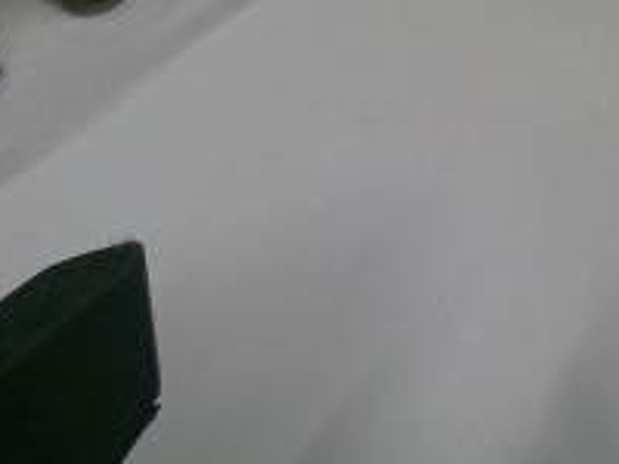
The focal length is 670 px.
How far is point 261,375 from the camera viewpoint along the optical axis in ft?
0.478

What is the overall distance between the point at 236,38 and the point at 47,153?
6.6 centimetres

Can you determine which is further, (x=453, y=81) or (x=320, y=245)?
(x=453, y=81)

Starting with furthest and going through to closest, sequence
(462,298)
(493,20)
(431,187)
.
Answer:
(493,20), (431,187), (462,298)

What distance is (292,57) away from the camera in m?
0.209

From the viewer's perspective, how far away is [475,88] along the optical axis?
0.202 m

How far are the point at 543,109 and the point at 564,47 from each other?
0.111 ft

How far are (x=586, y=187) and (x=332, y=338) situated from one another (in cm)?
8.4

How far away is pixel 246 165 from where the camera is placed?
182 mm

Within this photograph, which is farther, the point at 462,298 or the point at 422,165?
the point at 422,165

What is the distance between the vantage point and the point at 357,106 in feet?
0.643

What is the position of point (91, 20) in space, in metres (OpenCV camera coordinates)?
(-0.066, -0.065, 0.219)

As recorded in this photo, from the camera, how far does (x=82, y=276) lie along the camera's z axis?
0.262ft

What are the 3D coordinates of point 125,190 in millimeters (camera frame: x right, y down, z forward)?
(-45, -11, 177)

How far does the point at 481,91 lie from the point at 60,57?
124 mm

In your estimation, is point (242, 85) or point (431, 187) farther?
point (242, 85)

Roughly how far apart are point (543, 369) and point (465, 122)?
7.9 centimetres

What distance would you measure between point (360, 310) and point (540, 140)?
0.079 meters

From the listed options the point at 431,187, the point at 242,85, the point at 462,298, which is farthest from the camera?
the point at 242,85

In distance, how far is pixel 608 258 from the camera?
162mm

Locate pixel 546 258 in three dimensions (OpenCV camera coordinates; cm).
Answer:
(6.0, 0.7, 16.3)

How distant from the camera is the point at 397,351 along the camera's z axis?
5.83 inches

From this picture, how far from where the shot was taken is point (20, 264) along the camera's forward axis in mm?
164
